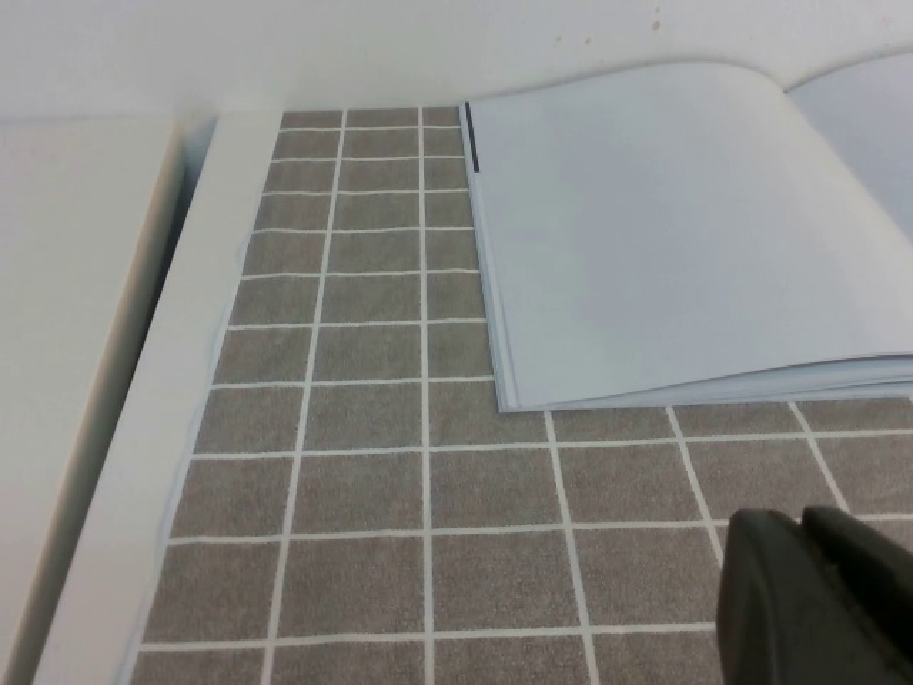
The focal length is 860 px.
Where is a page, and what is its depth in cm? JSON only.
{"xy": [676, 236], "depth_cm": 42.5}
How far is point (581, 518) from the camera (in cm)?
30.3
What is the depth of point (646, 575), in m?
0.284
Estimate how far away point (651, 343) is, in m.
0.365
